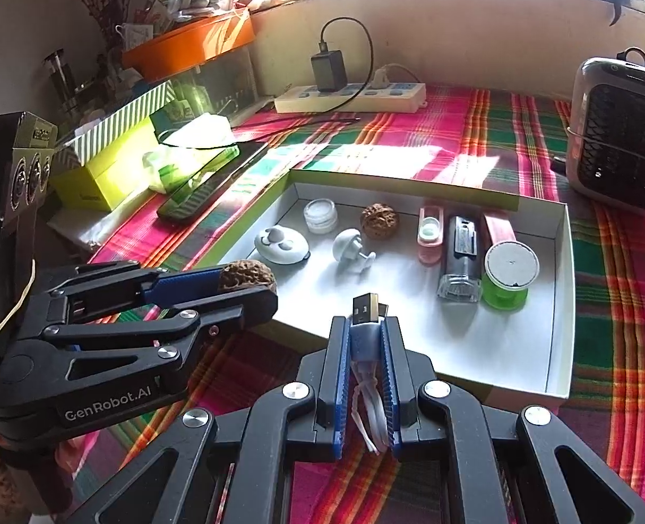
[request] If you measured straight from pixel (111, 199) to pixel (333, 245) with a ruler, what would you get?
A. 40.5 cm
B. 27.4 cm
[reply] A. 40.5 cm
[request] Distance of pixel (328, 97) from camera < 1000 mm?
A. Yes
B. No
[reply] A. Yes
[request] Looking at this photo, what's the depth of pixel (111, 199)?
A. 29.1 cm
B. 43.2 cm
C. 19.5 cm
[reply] B. 43.2 cm
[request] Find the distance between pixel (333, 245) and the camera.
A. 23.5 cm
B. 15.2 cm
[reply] A. 23.5 cm
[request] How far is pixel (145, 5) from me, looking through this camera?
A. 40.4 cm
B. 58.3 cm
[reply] A. 40.4 cm
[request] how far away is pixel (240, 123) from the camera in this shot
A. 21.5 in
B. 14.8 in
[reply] A. 21.5 in
